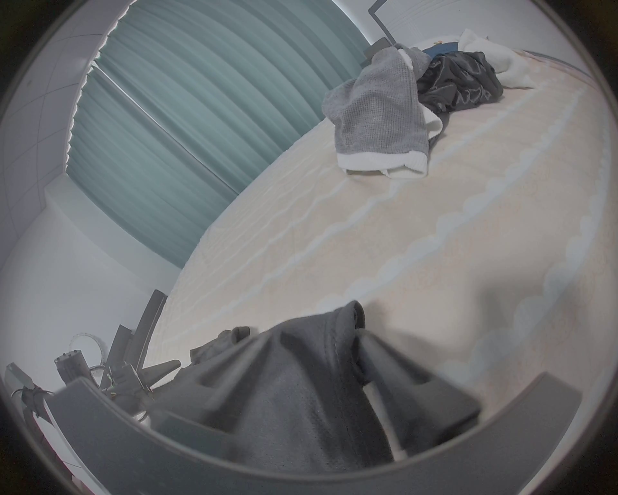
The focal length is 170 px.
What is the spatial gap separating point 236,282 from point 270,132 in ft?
4.46

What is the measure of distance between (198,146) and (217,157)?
210mm

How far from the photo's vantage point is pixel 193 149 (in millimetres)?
1169

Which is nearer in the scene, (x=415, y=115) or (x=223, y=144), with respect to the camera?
(x=415, y=115)

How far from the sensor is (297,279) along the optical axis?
0.17 metres

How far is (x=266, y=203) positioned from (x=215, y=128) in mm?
1267

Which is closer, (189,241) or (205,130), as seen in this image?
(205,130)

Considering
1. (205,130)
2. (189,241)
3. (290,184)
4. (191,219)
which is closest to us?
(290,184)

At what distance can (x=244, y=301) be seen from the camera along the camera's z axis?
8.67 inches

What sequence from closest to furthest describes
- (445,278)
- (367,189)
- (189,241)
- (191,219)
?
(445,278) → (367,189) → (191,219) → (189,241)

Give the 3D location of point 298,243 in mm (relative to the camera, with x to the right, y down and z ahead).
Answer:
(-13, -6, 213)

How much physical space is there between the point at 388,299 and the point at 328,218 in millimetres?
124

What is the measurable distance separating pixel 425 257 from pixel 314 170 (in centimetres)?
30.6

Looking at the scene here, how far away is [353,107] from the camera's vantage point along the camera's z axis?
0.16 m

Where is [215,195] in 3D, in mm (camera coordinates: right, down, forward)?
(-936, -526, 1507)

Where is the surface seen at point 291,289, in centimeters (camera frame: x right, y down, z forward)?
(-1.8, 4.3, 17.0)

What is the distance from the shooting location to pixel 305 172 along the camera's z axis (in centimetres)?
37.3

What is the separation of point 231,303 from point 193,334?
0.515 ft

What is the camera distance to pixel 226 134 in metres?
1.14

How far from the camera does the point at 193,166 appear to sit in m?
1.27

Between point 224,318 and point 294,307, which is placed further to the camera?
point 224,318

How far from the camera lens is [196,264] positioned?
28.02 inches

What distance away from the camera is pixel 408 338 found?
80mm
